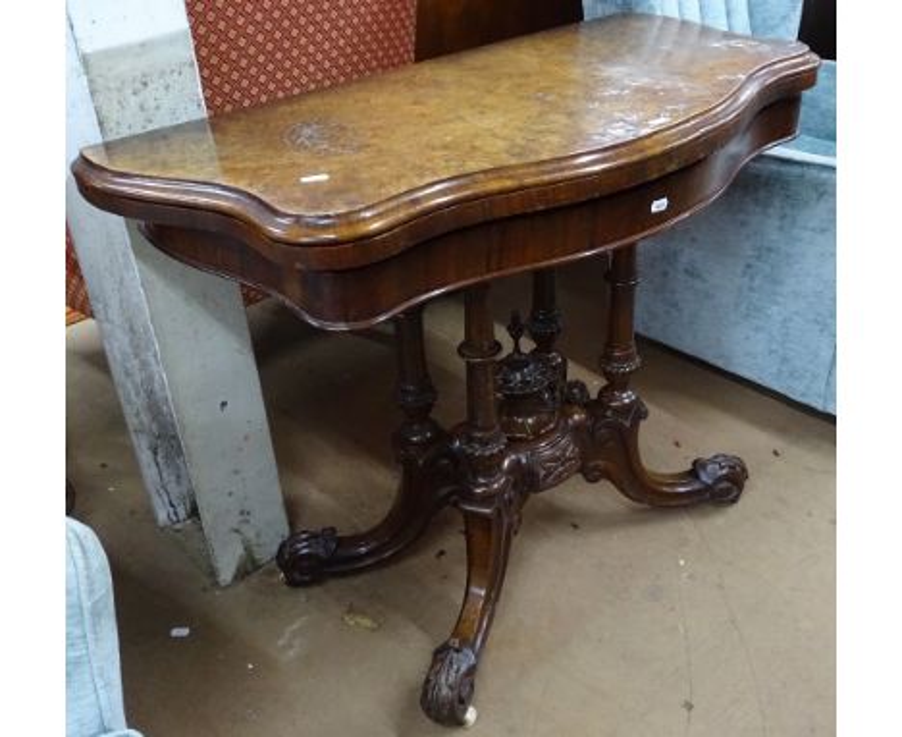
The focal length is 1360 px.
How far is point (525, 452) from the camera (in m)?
1.814
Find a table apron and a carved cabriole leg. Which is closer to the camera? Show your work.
Table apron: pixel (484, 242), depth ~ 137.3 cm
Carved cabriole leg: pixel (478, 521), depth ~ 175.7 cm
Depths: 137.3 < 175.7
Answer: table apron
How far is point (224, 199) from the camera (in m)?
1.359
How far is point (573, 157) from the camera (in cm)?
137.3
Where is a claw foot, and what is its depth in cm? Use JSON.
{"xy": [450, 685], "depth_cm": 167.7}
